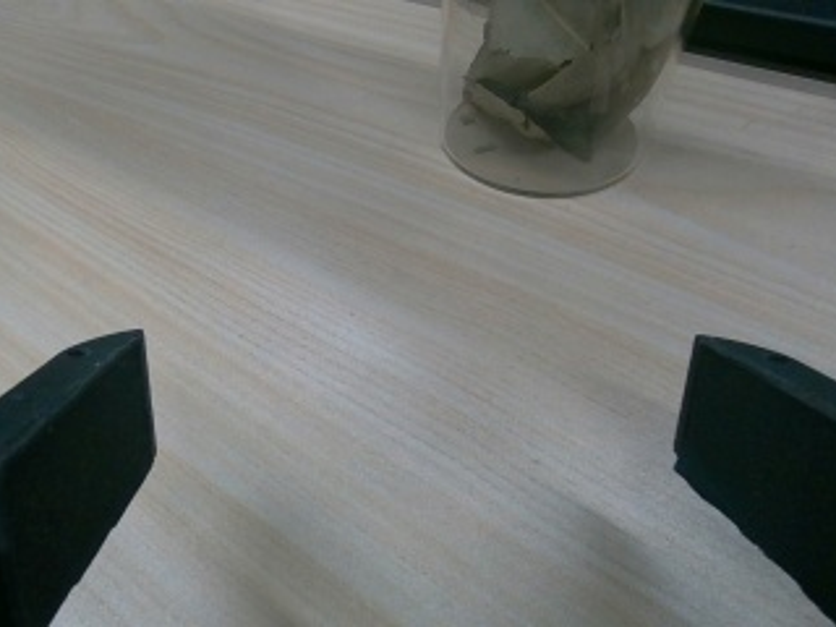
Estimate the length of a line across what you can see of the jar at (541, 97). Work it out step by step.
Physical size ≈ 5.5 cm
Opposite edges: (442, 97), (646, 97)
Size in the image = 646 − 442 = 204 px
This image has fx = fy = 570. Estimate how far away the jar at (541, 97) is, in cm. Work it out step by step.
Distance = focal length × physical size / size in the image = 570 × 5.5 / 204 = 15.4 cm
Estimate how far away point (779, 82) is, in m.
0.195
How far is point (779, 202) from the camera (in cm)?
16.0
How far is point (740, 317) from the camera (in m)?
0.137
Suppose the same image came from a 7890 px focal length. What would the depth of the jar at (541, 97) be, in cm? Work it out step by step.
Distance = focal length × physical size / size in the image = 7890 × 5.5 / 204 = 212.7 cm
